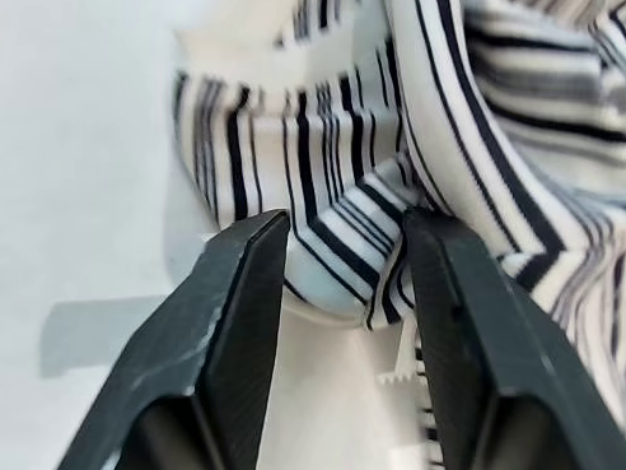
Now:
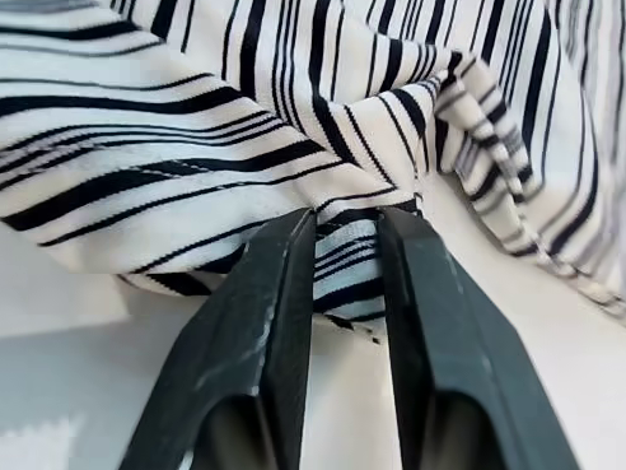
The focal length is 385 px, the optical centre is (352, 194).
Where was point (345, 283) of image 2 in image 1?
moved
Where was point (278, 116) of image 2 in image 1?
moved
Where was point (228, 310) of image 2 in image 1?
on the gripper
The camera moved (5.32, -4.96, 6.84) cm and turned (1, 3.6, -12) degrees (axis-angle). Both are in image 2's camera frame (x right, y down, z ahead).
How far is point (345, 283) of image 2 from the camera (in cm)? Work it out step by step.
Match in image 1: it moved, so can't triangulate
Depth by eye: about 9.8 cm
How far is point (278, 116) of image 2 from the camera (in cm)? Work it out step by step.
Match in image 1: it moved, so can't triangulate
Depth by eye: about 11.0 cm
